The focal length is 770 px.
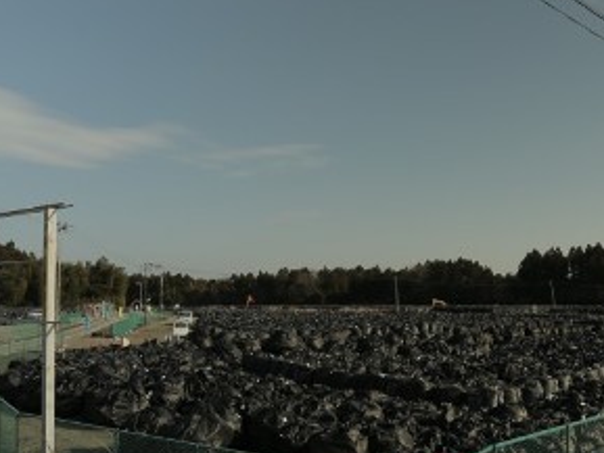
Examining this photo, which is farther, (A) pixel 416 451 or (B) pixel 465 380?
(B) pixel 465 380

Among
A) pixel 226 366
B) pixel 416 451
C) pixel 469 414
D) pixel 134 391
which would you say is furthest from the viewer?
pixel 226 366

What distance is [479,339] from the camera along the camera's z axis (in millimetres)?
37277

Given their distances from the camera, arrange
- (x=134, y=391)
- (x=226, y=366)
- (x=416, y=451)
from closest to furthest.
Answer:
(x=416, y=451), (x=134, y=391), (x=226, y=366)

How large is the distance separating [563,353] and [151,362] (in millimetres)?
15341

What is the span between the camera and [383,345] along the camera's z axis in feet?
110

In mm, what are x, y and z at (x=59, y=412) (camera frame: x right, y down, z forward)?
(-5955, 4658, 19611)

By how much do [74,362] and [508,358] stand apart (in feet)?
50.1

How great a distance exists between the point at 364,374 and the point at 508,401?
4.95m

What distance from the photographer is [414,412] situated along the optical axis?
51.8 feet

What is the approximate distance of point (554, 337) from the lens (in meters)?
39.1

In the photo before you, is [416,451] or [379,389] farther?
[379,389]

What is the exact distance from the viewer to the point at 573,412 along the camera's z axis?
1609cm

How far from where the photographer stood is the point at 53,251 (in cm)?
1153

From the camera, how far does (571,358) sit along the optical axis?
26.9 m

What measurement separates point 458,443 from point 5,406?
8.26 m

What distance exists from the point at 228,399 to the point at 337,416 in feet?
9.01

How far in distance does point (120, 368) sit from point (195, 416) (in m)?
9.10

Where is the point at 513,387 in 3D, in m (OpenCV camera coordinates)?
(5.44, 4.15, 19.10)

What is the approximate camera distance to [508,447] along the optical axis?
33.1 feet

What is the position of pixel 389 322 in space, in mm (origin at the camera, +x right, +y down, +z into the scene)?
(5686, 6213, 48778)

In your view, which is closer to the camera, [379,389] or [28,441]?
[28,441]

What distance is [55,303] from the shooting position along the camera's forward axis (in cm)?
1173
